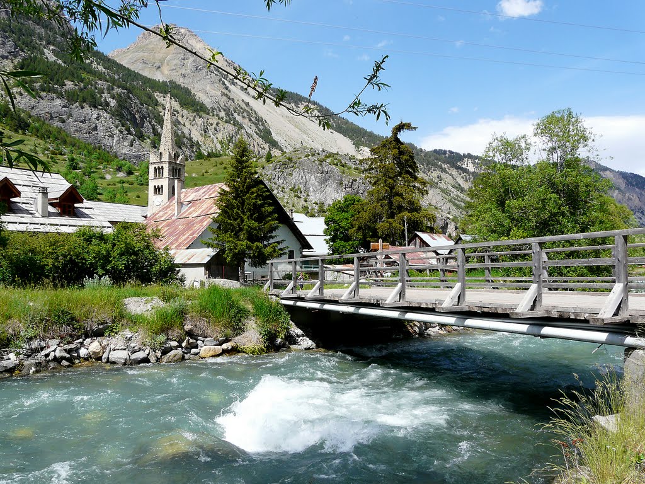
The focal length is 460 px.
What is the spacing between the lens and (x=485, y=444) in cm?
868

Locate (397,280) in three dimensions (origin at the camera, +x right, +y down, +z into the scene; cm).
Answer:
(225, 114, 1377)

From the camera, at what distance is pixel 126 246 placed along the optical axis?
22.8 metres

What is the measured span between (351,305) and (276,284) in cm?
1276

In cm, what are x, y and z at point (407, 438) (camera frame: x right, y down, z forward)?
(167, 388, 909)

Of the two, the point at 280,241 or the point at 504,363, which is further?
the point at 280,241

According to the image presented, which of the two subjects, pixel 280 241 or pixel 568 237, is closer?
pixel 568 237

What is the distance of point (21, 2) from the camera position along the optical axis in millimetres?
3348

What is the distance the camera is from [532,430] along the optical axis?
9.38 m

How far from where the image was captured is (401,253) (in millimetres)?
12469

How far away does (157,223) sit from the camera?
37406 millimetres

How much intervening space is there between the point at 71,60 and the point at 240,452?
714 cm

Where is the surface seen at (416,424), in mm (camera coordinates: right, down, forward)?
(2005, 3910, 9859)

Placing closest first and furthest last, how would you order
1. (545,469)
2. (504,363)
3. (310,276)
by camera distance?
(545,469), (504,363), (310,276)

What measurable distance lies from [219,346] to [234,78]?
48.5ft

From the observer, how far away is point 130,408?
10.8 meters

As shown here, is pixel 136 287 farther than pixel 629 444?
Yes

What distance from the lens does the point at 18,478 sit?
7.39 m

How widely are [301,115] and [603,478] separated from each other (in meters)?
4.89

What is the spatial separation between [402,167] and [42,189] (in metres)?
36.0

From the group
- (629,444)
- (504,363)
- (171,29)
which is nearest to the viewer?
(171,29)

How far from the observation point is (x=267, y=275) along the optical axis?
31594mm

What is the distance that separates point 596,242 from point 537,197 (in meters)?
5.91
